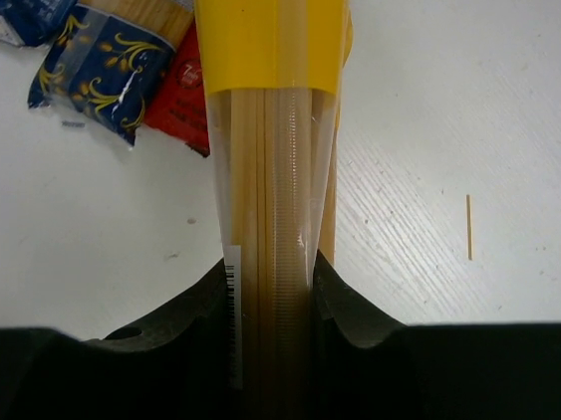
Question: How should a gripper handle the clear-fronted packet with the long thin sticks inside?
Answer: Hold it gently but firmly, since squeezing or bending it too hard could snap the thin contents.

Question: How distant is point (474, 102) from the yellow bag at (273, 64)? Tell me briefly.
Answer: Roughly 24.3 cm.

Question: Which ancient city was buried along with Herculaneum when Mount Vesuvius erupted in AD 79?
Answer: Pompeii

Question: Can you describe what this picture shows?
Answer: A dark gripper is at a long, clear and yellow packet of thin tan sticks above a white surface, with shiny blue and red packets at the upper left and a thin stick lying at the right.

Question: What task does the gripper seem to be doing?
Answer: It seems to be picking up or moving a long packet over a white surface.

